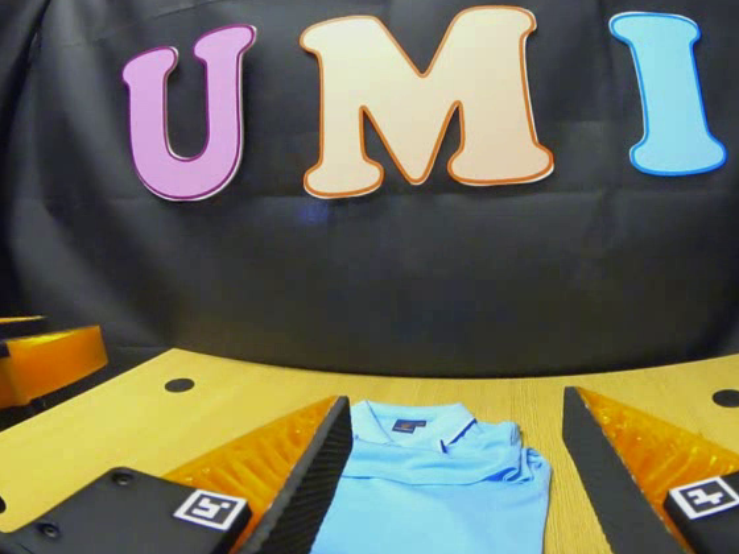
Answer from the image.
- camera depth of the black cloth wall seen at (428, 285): 0.600 m.
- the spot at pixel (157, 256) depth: 0.657 m.
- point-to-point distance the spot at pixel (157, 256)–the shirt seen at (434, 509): 0.587 m.
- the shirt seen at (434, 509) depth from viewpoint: 0.358 m.
